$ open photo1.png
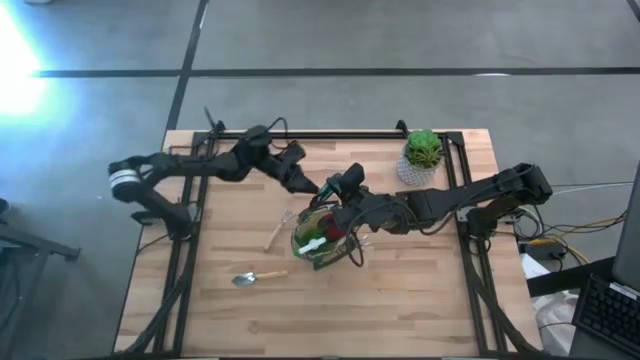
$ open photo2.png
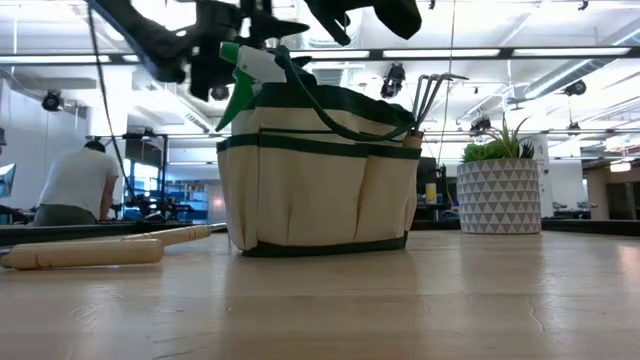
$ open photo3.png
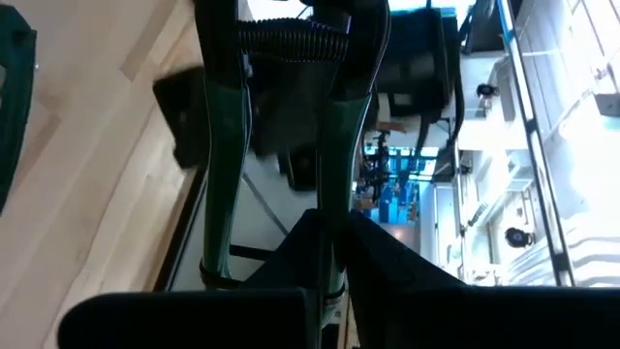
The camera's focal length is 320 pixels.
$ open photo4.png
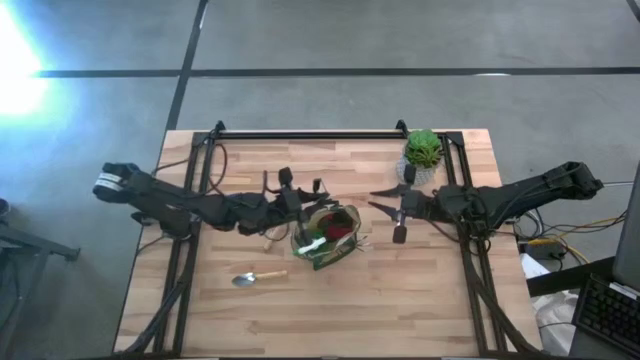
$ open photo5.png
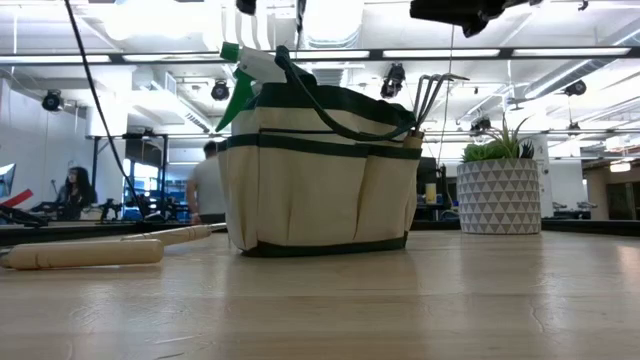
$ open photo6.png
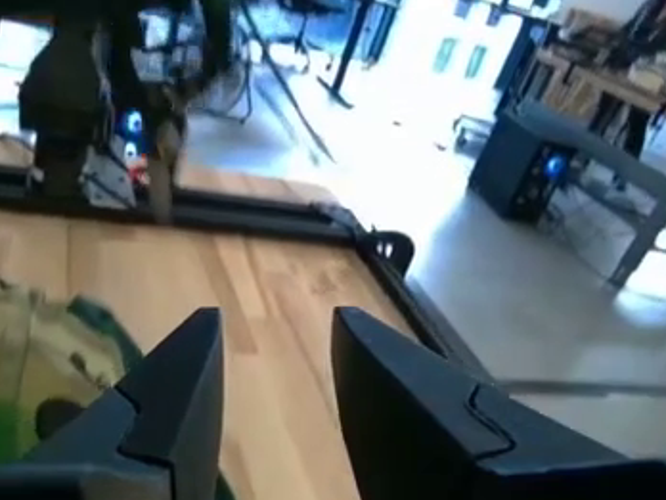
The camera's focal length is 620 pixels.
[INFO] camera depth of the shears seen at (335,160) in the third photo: 0.1 m
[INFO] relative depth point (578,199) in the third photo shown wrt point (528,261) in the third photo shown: -0.5 m
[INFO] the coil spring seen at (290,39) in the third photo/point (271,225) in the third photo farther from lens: point (271,225) in the third photo
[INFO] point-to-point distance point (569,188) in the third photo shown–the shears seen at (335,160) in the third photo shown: 3.5 m
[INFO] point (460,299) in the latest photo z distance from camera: 2.6 m
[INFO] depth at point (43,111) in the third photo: 0.3 m
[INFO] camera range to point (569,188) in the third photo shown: 2.8 m
